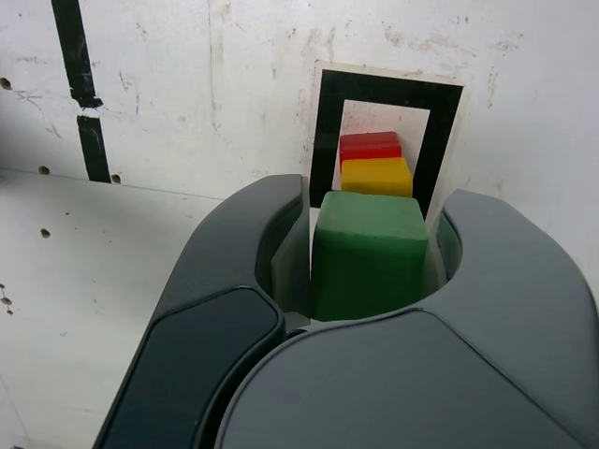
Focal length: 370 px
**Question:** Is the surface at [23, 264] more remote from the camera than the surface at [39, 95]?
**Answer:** yes

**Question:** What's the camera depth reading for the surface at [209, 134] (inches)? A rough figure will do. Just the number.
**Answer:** 11

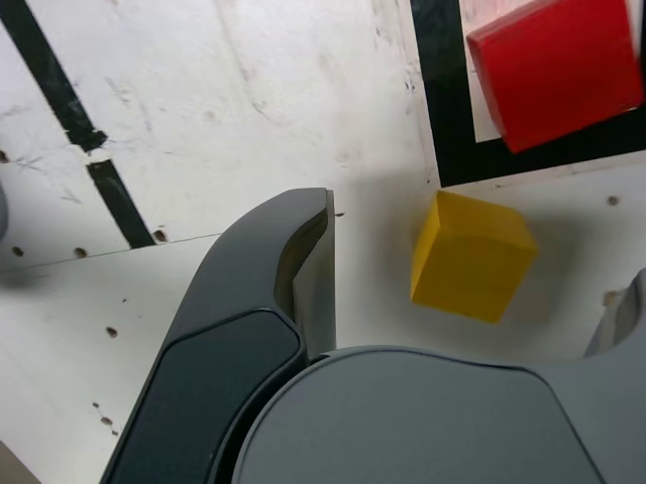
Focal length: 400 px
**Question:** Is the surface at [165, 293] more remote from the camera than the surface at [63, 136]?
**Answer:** yes

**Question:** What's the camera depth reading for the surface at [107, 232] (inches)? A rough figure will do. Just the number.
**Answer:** 10

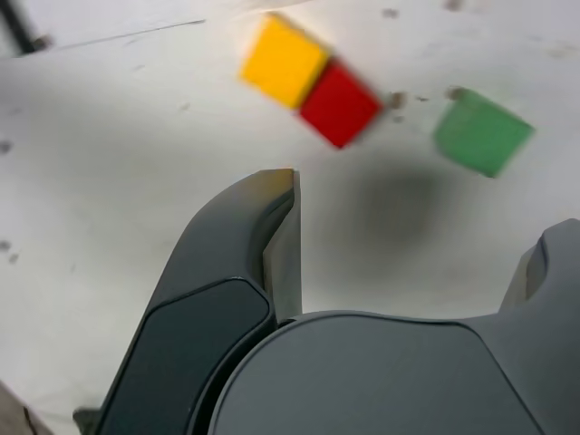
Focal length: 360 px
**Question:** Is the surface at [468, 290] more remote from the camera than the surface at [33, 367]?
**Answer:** no

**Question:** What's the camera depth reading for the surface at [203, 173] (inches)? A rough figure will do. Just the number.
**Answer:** 11

